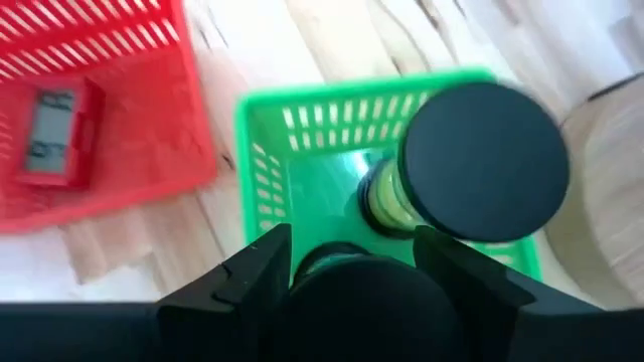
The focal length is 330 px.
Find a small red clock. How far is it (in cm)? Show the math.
Location: (61, 122)
Endpoints: (50, 185), (68, 77)
Size in pixels = sqrt((68 - 50)^2 + (185 - 77)^2) = 109 px
True size: about 6.1 cm
Distance from the camera = focal length * true size / size in pixels = 330 * 6.1 / 109 = 18.5 cm
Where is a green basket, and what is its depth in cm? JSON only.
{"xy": [318, 132], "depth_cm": 16.5}
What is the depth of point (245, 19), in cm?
20.6
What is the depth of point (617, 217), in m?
0.155
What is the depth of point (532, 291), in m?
0.064
